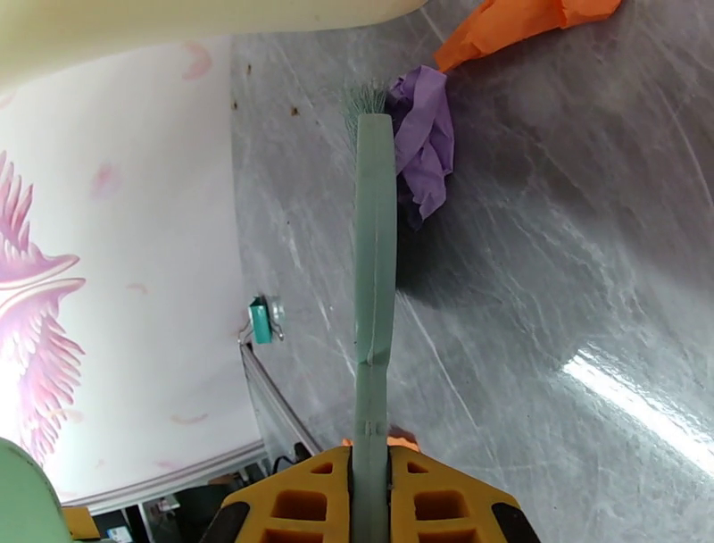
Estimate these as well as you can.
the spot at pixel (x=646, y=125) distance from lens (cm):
8
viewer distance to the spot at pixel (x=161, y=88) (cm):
37
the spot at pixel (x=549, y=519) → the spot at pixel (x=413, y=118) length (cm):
20
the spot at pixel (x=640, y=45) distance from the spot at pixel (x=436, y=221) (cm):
12
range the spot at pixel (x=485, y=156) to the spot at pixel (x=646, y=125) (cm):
7
